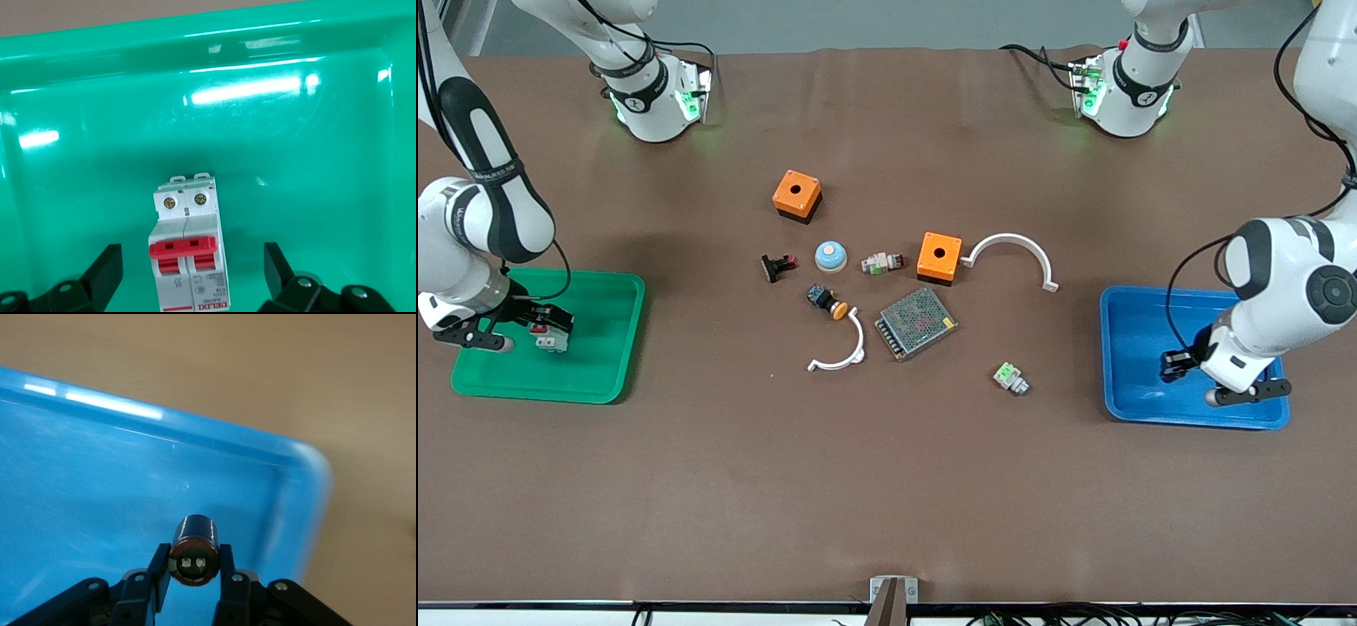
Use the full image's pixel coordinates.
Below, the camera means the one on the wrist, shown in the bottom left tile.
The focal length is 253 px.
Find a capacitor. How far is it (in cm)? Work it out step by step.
Position in the image: (193, 551)
Opposite edges: (170, 550), (218, 550)
Span in the image = 218 - 170 = 48 px
Real span ≈ 2.7 cm
Distance = focal length * real span / span in the image = 253 * 2.7 / 48 = 14.2 cm
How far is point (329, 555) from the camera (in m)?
0.241
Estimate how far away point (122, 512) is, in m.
0.218
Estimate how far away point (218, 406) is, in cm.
21.1
